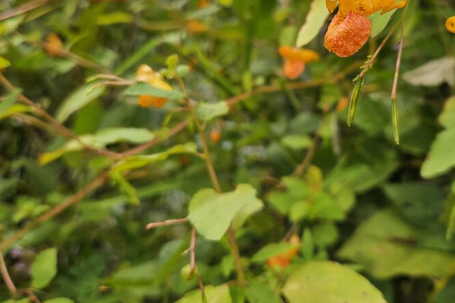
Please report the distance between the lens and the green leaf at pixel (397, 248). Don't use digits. ten inches
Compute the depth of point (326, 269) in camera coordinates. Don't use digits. eight inches
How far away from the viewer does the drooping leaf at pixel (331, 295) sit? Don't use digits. eight inches
